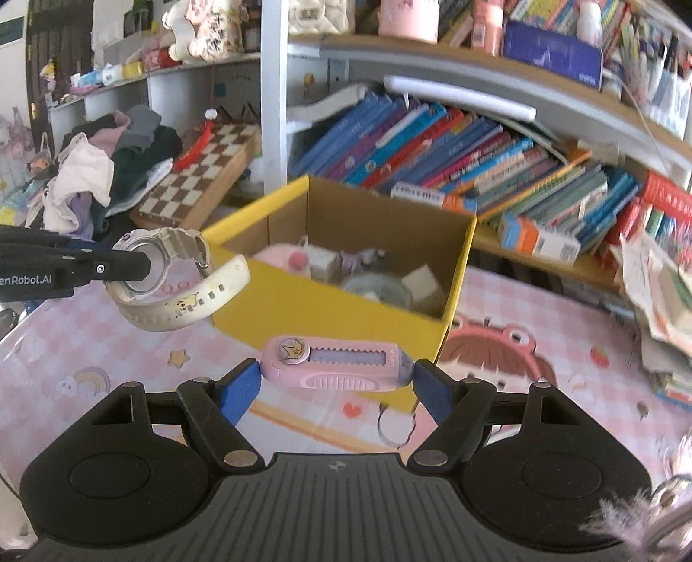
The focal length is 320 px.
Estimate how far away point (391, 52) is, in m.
0.44
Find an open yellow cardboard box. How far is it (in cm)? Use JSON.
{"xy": [346, 319], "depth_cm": 24.4}
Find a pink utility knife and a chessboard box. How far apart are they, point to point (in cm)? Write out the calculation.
Pink utility knife: pixel (334, 365), depth ≈ 13.5 cm
Chessboard box: pixel (194, 182), depth ≈ 50.3 cm
Offset across the image ≈ 32.5 cm
Depth offset = 50.3 - 13.5 = 36.8 cm
Distance = √(offset across the image² + depth offset²) = √(32.5² + 36.8²) = 49.1 cm
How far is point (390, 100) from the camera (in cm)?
47.8
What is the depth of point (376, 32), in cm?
39.7
